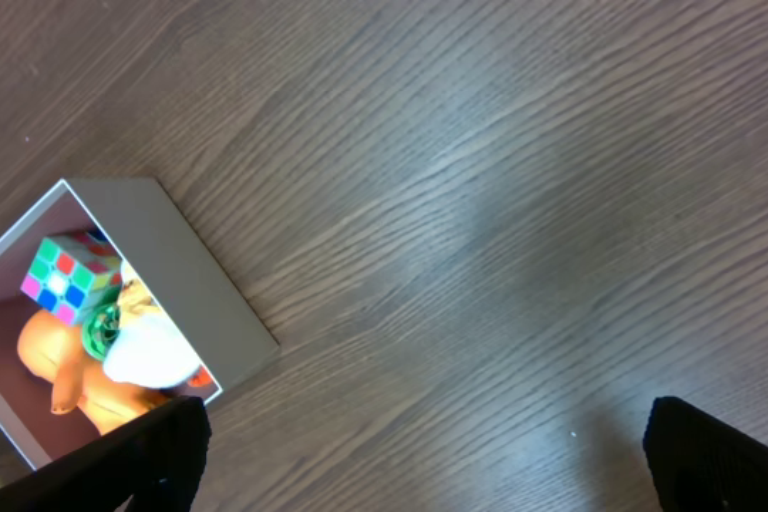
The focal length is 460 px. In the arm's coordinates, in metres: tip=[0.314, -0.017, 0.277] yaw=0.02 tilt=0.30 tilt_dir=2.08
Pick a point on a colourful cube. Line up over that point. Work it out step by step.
Colourful cube: pixel (71, 282)
Going straight down, the gripper lands at: (471, 238)
Error right in the image ≈ -0.326 m
Error up in the image ≈ -0.037 m
Image right, in the arm's axes = (cos(yaw), sin(yaw)) = (cos(0.02), sin(0.02)) = (1.000, 0.020)
Image up, in the arm's axes = (-sin(yaw), cos(yaw)) = (-0.020, 1.000)
Move = error right × image right + error up × image up = -0.326 × (1.000, 0.020) + (-0.037) × (-0.020, 1.000) = (-0.325, -0.044) m
Target = tip + move = (0.314, -0.017) + (-0.325, -0.044) = (-0.011, -0.061) m
Length of the move = √((-0.325)² + (-0.044)²) = 0.328 m
Lined up before moving (within 0.02 m)? 0.328 ≥ 0.02, so no
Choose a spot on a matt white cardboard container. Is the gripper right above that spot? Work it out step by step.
Matt white cardboard container: pixel (125, 206)
Going straight down, the gripper lands at: (471, 238)
Error right in the image ≈ -0.268 m
Error up in the image ≈ 0.025 m
Image right, in the arm's axes = (cos(yaw), sin(yaw)) = (cos(0.02), sin(0.02)) = (1.000, 0.020)
Image up, in the arm's axes = (-sin(yaw), cos(yaw)) = (-0.020, 1.000)
Move = error right × image right + error up × image up = -0.268 × (1.000, 0.020) + 0.025 × (-0.020, 1.000) = (-0.269, 0.020) m
Target = tip + move = (0.314, -0.017) + (-0.269, 0.020) = (0.045, 0.003) m
Length of the move = √((-0.269)² + 0.020²) = 0.270 m
Lined up (within 0.02 m)? 0.270 ≥ 0.02, so no
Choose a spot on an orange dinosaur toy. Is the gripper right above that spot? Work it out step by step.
Orange dinosaur toy: pixel (113, 403)
Going straight down, the gripper lands at: (471, 238)
Error right in the image ≈ -0.298 m
Error up in the image ≈ -0.141 m
Image right, in the arm's axes = (cos(yaw), sin(yaw)) = (cos(0.02), sin(0.02)) = (1.000, 0.020)
Image up, in the arm's axes = (-sin(yaw), cos(yaw)) = (-0.020, 1.000)
Move = error right × image right + error up × image up = -0.298 × (1.000, 0.020) + (-0.141) × (-0.020, 1.000) = (-0.295, -0.147) m
Target = tip + move = (0.314, -0.017) + (-0.295, -0.147) = (0.019, -0.164) m
Length of the move = √((-0.295)² + (-0.147)²) = 0.330 m
Lined up (within 0.02 m)? 0.330 ≥ 0.02, so no
